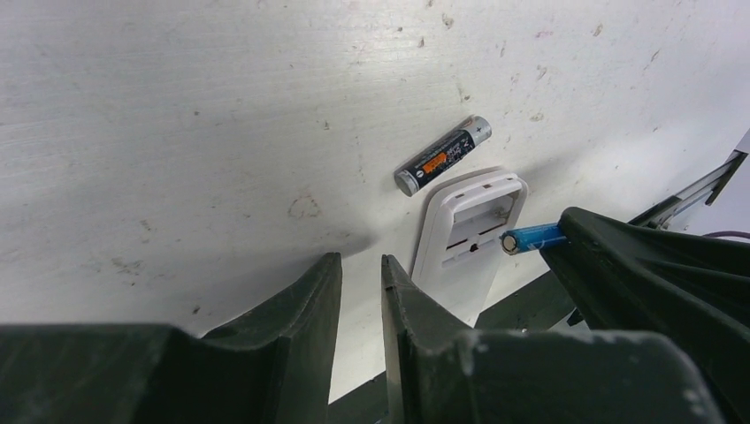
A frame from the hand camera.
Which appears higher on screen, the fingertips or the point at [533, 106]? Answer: The point at [533, 106].
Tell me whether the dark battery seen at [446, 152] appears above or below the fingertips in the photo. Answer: Above.
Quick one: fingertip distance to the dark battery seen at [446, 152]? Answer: 5.3cm.
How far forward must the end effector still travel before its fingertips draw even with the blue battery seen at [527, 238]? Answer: 1.2cm.
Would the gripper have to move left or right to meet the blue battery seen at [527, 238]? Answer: Right.
